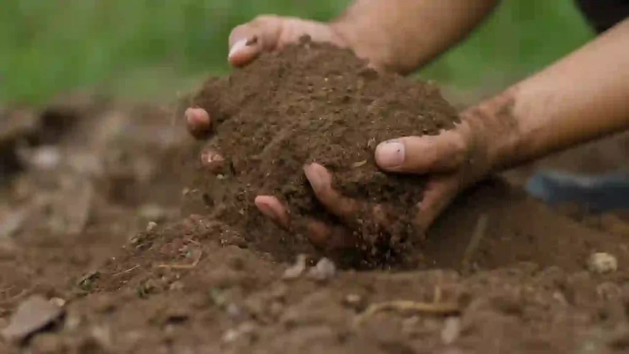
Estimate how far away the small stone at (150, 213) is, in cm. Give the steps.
Opposite edges: (138, 212), (165, 212)
Actual span ≈ 2.1 cm
Span in the image = 165 - 138 = 27 px
Focal length ≈ 1810 px
Depth = focal length * actual span / span in the image = 1810 * 2.1 / 27 = 140.8 cm
